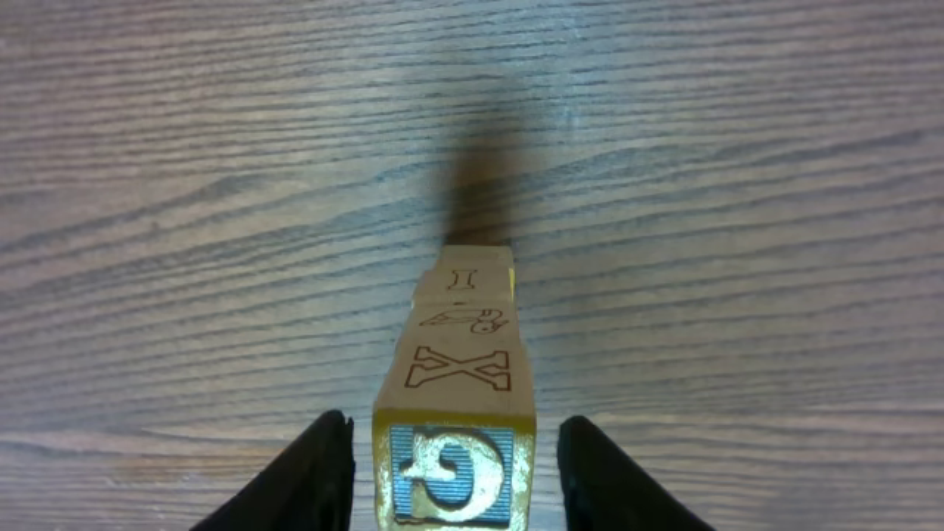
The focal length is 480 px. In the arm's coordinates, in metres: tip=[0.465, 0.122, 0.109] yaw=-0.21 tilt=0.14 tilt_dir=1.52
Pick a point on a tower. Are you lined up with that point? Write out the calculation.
Tower: pixel (460, 354)
Where the gripper would land: (466, 439)
Gap right in the image ≈ -0.002 m
Gap up in the image ≈ 0.011 m
Image right, in the arm's axes = (cos(yaw), sin(yaw)) = (cos(-0.21), sin(-0.21)) = (0.978, -0.208)
Image up, in the arm's axes = (-sin(yaw), cos(yaw)) = (0.208, 0.978)
Move = gap right · image right + gap up · image up = -0.002 · (0.978, -0.208) + 0.011 · (0.208, 0.978) = (0.000, 0.011) m
New position = tip + move = (0.465, 0.122) + (0.000, 0.011) = (0.465, 0.133) m
Distance to move = √(0.000² + 0.011²) = 0.011 m
Lined up (within 0.02 m)? 0.011 < 0.02, so yes
